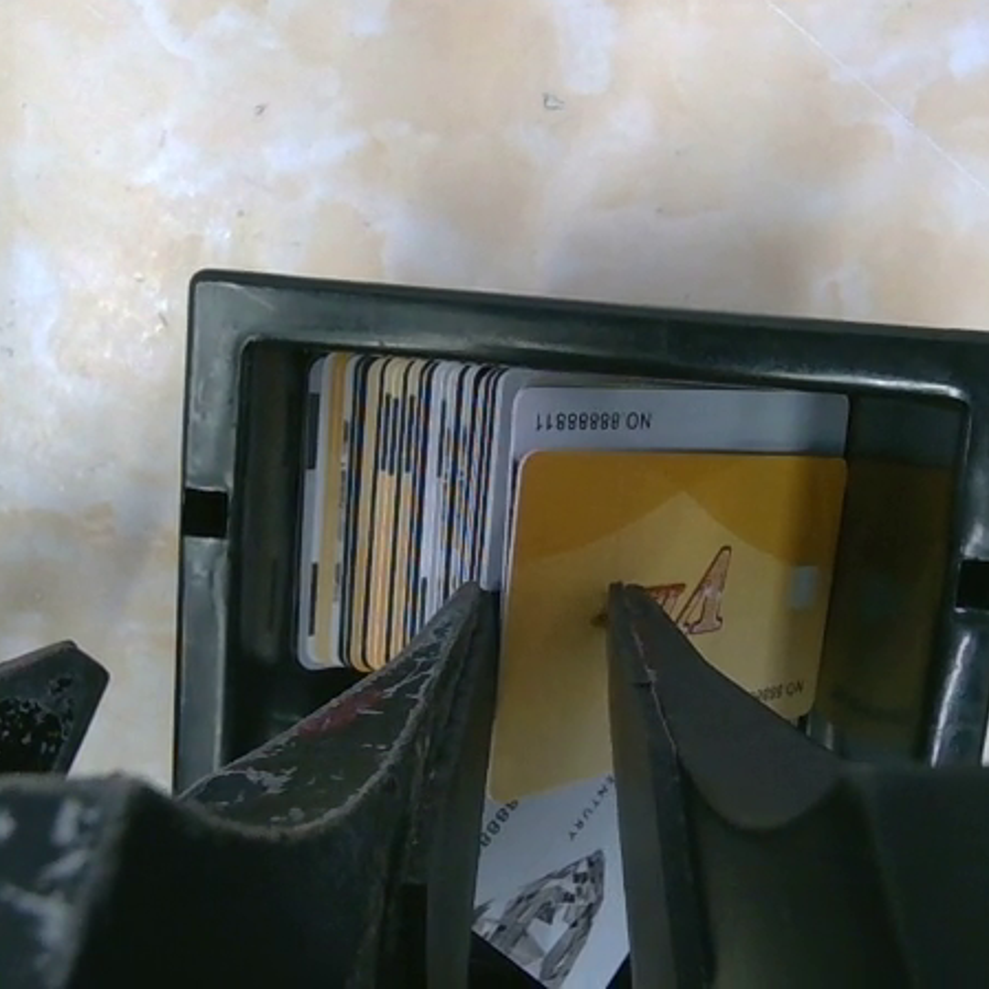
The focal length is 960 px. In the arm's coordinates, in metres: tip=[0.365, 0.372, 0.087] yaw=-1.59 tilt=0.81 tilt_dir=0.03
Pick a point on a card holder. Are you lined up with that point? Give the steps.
Card holder: pixel (939, 384)
Spot straight below the gripper: (554, 597)
Gap right in the picture ≈ 0.053 m
Gap up in the picture ≈ 0.033 m
Picture right, in the arm's axes = (cos(yaw), sin(yaw)) = (cos(-1.59), sin(-1.59)) = (-0.019, -1.000)
Picture up, in the arm's axes = (-sin(yaw), cos(yaw)) = (1.000, -0.019)
Move = gap right × picture right + gap up × picture up = 0.053 × (-0.019, -1.000) + 0.033 × (1.000, -0.019) = (0.032, -0.054) m
Target = tip + move = (0.365, 0.372) + (0.032, -0.054) = (0.397, 0.318) m
Length of the move = √(0.032² + (-0.054)²) = 0.063 m
Lined up (within 0.02 m)? 0.063 ≥ 0.02, so no
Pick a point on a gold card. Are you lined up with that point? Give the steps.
Gold card: pixel (705, 527)
Spot straight below the gripper: (554, 597)
Gap right in the picture ≈ 0.024 m
Gap up in the picture ≈ 0.010 m
Picture right, in the arm's axes = (cos(yaw), sin(yaw)) = (cos(-1.59), sin(-1.59)) = (-0.019, -1.000)
Picture up, in the arm's axes = (-sin(yaw), cos(yaw)) = (1.000, -0.019)
Move = gap right × picture right + gap up × picture up = 0.024 × (-0.019, -1.000) + 0.010 × (1.000, -0.019) = (0.010, -0.024) m
Target = tip + move = (0.365, 0.372) + (0.010, -0.024) = (0.375, 0.348) m
Length of the move = √(0.010² + (-0.024)²) = 0.026 m
Lined up (within 0.02 m)? 0.026 ≥ 0.02, so no
